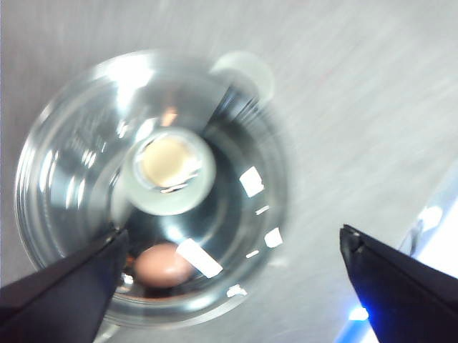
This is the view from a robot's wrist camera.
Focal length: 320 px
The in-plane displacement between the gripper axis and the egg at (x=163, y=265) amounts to 7.0 cm to the left and 12.8 cm down.
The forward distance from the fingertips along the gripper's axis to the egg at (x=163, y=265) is 15.4 cm.
